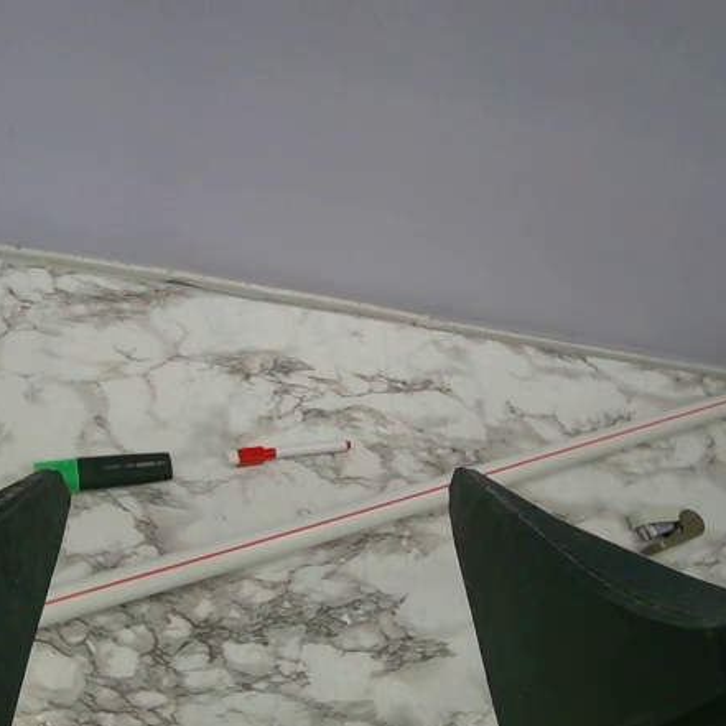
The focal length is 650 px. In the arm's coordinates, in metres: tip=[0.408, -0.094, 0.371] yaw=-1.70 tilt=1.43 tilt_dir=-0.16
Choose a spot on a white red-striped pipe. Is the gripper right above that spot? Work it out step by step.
White red-striped pipe: at (122, 585)
Spot straight below the gripper: (149, 693)
Gap right in the image ≈ -0.028 m
Gap up in the image ≈ 0.066 m
Image right, in the arm's axes = (cos(yaw), sin(yaw)) = (cos(-1.70), sin(-1.70)) = (-0.129, -0.992)
Image up, in the arm's axes = (-sin(yaw), cos(yaw)) = (0.992, -0.129)
Move = gap right · image right + gap up · image up = -0.028 · (-0.129, -0.992) + 0.066 · (0.992, -0.129) = (0.069, 0.019) m
Goal = tip + move = (0.408, -0.094) + (0.069, 0.019) = (0.477, -0.075) m
Distance to move = √(0.069² + 0.019²) = 0.072 m
Lined up (within 0.02 m)? 0.072 ≥ 0.02, so no
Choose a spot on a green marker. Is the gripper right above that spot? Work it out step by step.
Green marker: at (89, 473)
Spot straight below the gripper: (149, 693)
Gap right in the image ≈ -0.064 m
Gap up in the image ≈ 0.153 m
Image right, in the arm's axes = (cos(yaw), sin(yaw)) = (cos(-1.70), sin(-1.70)) = (-0.129, -0.992)
Image up, in the arm's axes = (-sin(yaw), cos(yaw)) = (0.992, -0.129)
Move = gap right · image right + gap up · image up = -0.064 · (-0.129, -0.992) + 0.153 · (0.992, -0.129) = (0.160, 0.044) m
Goal = tip + move = (0.408, -0.094) + (0.160, 0.044) = (0.568, -0.050) m
Distance to move = √(0.160² + 0.044²) = 0.166 m
Lined up (within 0.02 m)? 0.166 ≥ 0.02, so no
